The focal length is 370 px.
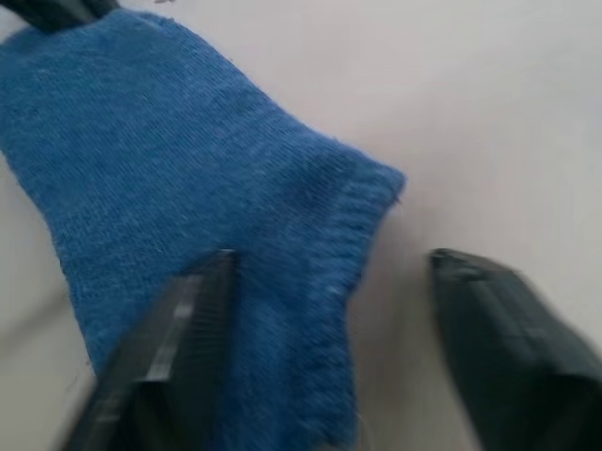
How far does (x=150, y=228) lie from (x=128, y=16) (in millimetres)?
88

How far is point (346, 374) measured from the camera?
0.256 feet

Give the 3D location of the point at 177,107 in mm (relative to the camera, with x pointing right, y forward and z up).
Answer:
(-39, 122, 39)

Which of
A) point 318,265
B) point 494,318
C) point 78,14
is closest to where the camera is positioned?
point 494,318

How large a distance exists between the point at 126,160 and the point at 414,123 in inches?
3.69

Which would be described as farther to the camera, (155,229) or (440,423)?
(155,229)

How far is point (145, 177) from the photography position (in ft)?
0.364

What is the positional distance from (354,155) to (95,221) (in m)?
0.075

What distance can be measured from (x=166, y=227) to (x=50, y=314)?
0.038 meters

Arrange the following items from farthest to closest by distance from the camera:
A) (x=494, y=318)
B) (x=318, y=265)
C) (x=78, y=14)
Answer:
(x=78, y=14)
(x=318, y=265)
(x=494, y=318)

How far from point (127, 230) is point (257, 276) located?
0.129 feet

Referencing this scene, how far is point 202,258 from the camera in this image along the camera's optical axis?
0.097 m

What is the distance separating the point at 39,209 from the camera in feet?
0.359

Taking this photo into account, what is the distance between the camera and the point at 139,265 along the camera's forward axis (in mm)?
98

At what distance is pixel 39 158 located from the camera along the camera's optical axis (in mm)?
116

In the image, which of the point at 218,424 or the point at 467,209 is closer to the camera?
the point at 218,424

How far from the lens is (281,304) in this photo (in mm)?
91

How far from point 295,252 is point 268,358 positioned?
27 millimetres

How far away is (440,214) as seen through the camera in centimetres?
10.6

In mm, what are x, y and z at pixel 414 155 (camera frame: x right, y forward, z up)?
(37, 116, 22)

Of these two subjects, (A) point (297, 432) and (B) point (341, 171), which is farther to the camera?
(B) point (341, 171)

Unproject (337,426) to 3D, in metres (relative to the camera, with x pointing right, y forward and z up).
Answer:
(0.008, 0.073, -0.040)

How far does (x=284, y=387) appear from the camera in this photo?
0.082m
